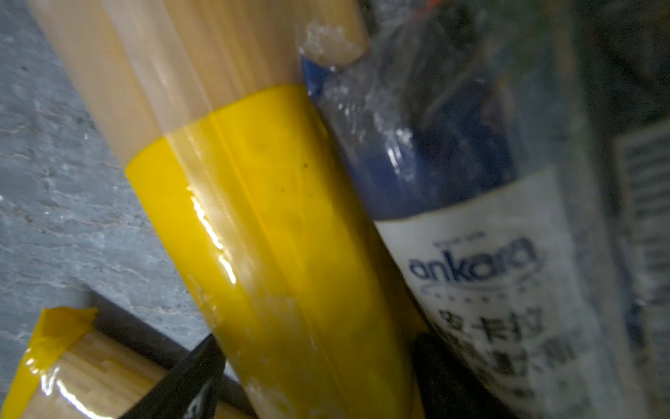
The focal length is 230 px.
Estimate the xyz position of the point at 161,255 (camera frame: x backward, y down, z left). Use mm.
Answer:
(-97, 18, 66)

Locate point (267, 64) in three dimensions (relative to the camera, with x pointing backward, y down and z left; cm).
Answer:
(-5.2, -3.0, 1.2)

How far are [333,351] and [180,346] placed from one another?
8.6 centimetres

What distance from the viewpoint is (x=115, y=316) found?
104 millimetres

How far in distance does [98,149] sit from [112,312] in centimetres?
6.6

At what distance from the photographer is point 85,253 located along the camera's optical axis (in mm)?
99

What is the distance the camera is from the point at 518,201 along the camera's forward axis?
0.044 metres

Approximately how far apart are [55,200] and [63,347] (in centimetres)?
5.4

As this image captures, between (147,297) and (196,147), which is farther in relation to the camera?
(147,297)

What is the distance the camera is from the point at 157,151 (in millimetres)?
53

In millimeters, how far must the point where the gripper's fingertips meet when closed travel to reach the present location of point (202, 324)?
52

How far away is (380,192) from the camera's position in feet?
0.169

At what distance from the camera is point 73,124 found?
8.7cm

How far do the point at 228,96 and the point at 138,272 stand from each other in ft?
0.294

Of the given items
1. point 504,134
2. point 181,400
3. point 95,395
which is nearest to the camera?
point 504,134

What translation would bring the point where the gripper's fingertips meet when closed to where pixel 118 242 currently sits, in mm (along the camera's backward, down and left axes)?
(-2, -38, 82)

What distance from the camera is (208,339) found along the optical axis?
8.6 centimetres

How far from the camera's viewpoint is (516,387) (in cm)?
5.6

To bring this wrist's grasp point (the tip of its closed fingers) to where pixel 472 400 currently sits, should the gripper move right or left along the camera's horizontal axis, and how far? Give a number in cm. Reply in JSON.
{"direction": "right", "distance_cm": 4.1}

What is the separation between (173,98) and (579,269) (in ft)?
0.291

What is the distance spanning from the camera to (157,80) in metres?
0.050

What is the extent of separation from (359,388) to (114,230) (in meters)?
0.107

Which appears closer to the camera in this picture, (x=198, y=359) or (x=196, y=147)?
(x=196, y=147)

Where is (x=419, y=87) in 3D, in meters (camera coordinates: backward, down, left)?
(-0.043, -0.021, -0.018)

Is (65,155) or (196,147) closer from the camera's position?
(196,147)

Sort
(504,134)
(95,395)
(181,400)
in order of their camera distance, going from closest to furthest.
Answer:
1. (504,134)
2. (181,400)
3. (95,395)
